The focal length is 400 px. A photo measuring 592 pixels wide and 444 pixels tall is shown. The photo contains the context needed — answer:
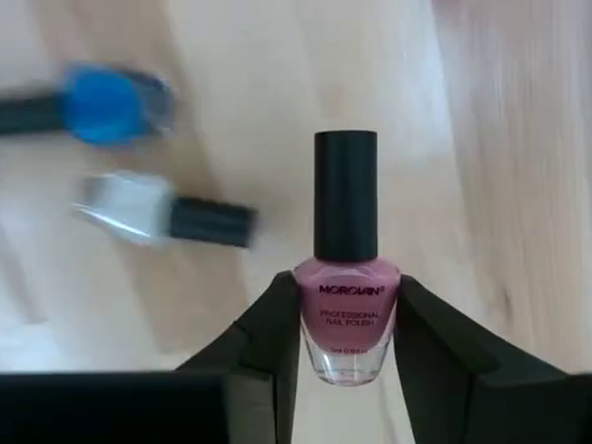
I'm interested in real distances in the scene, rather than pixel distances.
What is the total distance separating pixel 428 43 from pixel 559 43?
0.144 feet

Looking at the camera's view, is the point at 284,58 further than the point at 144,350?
No

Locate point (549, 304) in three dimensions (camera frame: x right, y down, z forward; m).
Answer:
(0.099, 0.032, 0.152)

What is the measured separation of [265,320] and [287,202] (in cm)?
7.8

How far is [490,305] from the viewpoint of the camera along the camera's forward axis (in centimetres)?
15.4

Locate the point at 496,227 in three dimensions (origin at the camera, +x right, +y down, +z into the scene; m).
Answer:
(0.075, 0.002, 0.147)

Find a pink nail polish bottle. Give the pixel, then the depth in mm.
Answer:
(344, 302), 92 mm

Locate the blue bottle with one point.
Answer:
(100,101)

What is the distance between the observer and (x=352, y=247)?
9.1 cm

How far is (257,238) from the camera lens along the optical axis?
0.155 m

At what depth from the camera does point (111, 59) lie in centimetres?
14.4

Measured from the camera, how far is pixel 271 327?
0.074 meters

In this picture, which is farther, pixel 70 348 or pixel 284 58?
pixel 70 348

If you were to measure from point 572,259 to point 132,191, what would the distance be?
0.538 feet

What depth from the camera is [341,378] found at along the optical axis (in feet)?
0.322

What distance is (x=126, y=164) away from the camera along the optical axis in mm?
152

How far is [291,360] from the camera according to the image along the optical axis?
0.077 meters

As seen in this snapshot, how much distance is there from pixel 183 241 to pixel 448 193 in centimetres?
10.3
